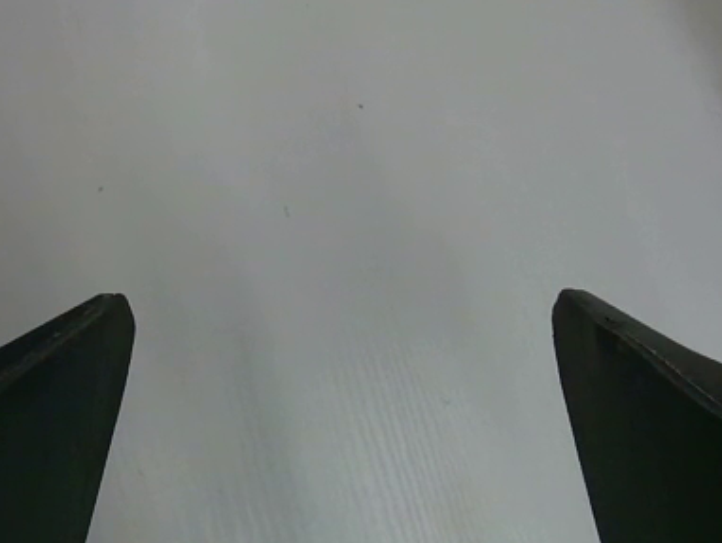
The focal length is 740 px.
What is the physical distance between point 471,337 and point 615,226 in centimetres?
11.7

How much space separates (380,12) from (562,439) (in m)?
0.24

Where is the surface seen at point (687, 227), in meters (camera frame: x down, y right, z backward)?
(-0.026, 0.190, -0.436)

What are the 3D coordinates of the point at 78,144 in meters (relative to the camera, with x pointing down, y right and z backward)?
(-0.057, -0.126, -0.321)

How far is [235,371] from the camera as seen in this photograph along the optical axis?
31.9 centimetres

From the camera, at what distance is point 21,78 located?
0.32 m

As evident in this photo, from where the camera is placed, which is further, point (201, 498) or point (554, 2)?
point (554, 2)

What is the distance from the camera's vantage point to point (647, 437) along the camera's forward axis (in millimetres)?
106

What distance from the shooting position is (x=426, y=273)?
1.200ft

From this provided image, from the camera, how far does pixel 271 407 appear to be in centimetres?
32.1

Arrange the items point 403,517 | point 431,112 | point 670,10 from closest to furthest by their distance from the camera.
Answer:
point 403,517 < point 431,112 < point 670,10

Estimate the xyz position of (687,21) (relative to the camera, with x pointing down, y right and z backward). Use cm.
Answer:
(-16.8, 21.9, -49.0)

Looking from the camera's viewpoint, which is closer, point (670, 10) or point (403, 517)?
point (403, 517)

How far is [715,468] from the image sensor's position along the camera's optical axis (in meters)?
0.09

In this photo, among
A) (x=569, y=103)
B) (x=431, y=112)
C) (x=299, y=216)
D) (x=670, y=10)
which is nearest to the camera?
(x=299, y=216)

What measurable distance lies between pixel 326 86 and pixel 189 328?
144mm

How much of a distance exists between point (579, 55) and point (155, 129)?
261 mm

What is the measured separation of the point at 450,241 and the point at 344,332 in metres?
0.08

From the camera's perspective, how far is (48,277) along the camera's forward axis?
0.30m

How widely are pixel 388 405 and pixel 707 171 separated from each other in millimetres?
262

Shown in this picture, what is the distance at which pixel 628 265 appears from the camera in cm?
41.1

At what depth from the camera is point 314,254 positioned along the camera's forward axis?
1.139ft
